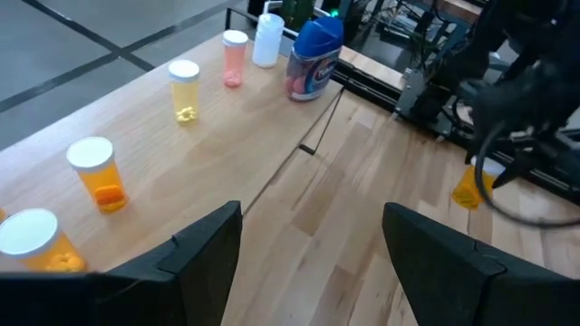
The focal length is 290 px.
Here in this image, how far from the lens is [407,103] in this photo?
647 mm

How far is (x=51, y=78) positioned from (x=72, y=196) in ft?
6.246

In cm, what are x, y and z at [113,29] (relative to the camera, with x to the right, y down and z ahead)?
(-126.1, -96.4, 205.6)

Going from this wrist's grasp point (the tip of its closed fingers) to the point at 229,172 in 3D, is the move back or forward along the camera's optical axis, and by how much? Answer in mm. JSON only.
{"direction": "forward", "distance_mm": 173}

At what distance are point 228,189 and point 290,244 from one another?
174mm

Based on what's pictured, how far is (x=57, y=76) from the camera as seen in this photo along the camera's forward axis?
1.657 meters

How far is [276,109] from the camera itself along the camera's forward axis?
1.161 feet

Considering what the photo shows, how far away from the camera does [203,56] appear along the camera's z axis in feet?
1.272

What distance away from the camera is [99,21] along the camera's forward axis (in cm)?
207.8

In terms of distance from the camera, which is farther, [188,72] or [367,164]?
[367,164]

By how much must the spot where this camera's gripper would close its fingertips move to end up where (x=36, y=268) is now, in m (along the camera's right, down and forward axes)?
(-0.157, 0.040, 0.058)

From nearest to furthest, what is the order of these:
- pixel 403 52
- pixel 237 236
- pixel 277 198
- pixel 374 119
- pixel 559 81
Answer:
pixel 237 236
pixel 559 81
pixel 277 198
pixel 374 119
pixel 403 52

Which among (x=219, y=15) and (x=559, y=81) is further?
(x=219, y=15)

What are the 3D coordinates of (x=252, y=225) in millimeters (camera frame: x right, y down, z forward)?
(-56, 85, 414)

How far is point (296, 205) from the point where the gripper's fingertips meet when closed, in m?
0.345

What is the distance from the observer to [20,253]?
14.7 cm

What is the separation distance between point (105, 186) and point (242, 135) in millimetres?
141

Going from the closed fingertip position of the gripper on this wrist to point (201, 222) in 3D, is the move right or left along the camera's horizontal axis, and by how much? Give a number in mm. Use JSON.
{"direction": "left", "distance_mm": 36}

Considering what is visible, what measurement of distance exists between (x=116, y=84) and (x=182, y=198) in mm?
1809

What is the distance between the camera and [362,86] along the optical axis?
67.4 cm

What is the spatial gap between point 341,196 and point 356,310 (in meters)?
0.172

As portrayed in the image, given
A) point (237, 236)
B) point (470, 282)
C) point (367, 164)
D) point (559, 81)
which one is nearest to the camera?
point (470, 282)

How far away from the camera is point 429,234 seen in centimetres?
7.9

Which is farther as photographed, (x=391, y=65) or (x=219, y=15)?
(x=219, y=15)

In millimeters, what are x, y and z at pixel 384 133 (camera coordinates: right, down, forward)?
(192, -66, 608)

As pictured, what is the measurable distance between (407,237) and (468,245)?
19 millimetres

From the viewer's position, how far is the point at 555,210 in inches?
22.44
